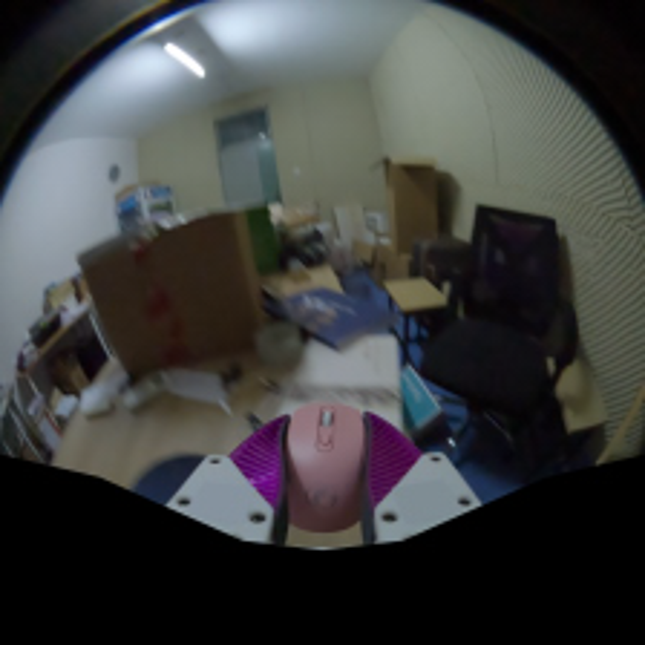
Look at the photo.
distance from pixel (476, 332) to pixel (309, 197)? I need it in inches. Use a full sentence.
The distance of pixel (476, 332) from pixel (309, 197) is about 121.9 in.

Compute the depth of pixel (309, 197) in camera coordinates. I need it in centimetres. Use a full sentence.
The estimated depth of pixel (309, 197) from the camera is 328.8 cm.

